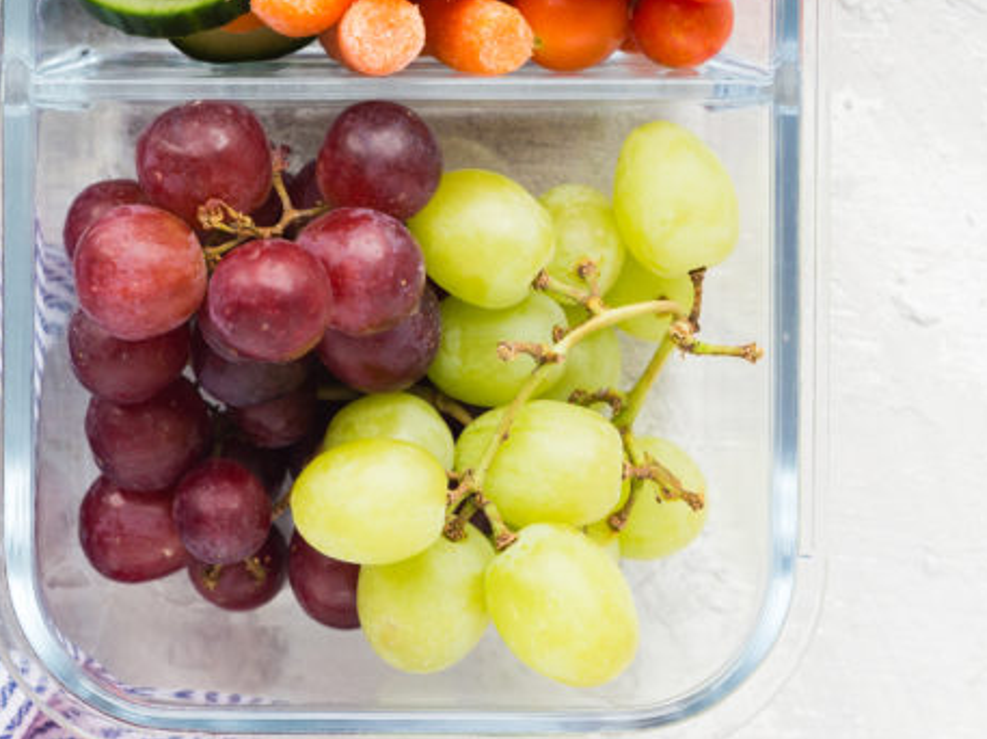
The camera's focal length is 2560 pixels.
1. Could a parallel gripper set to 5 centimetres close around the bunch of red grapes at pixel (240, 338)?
no
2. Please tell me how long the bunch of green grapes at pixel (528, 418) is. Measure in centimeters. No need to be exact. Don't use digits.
eleven centimetres
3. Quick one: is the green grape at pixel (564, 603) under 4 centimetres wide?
yes
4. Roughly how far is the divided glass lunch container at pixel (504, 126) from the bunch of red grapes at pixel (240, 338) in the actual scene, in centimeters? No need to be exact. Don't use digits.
nine centimetres
